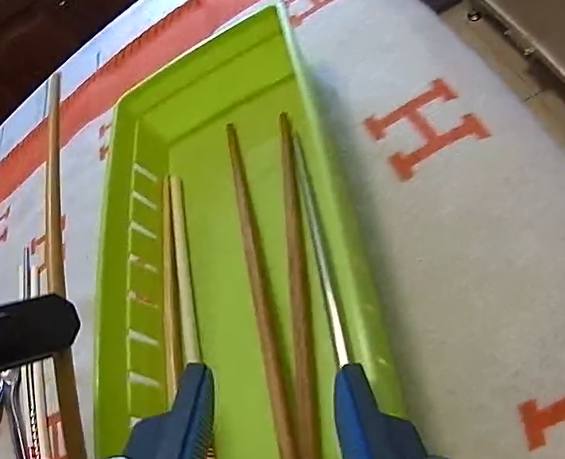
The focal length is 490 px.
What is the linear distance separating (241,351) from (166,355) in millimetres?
38

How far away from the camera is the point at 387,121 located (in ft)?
0.74

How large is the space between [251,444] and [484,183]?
143 millimetres

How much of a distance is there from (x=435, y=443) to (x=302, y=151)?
0.498 ft

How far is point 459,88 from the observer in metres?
0.21

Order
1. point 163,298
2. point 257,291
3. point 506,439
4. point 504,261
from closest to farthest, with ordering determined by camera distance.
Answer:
point 506,439 < point 504,261 < point 257,291 < point 163,298

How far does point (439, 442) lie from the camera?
150 mm

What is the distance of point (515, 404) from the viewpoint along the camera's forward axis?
0.14m

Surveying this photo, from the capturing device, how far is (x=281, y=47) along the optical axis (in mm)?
259

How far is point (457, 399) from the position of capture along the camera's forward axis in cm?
15.5

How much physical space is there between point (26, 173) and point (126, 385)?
0.31 metres

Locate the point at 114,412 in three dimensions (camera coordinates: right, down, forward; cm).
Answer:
(-6.9, 7.5, 18.1)

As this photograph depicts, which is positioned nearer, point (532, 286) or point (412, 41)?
point (532, 286)

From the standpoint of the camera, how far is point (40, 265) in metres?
0.33

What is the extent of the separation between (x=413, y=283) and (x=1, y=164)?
0.47 meters

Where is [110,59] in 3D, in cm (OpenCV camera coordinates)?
(-16.3, -16.4, 42.4)

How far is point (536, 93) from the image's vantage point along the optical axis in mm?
887

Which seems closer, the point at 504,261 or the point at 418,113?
the point at 504,261

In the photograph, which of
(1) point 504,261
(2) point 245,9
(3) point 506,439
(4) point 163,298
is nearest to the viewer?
(3) point 506,439

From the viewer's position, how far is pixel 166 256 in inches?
9.78

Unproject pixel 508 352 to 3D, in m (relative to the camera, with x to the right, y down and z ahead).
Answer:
(0.079, 0.042, 0.153)

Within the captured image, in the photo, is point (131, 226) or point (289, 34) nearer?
point (289, 34)

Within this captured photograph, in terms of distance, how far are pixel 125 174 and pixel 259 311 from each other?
11.1 cm
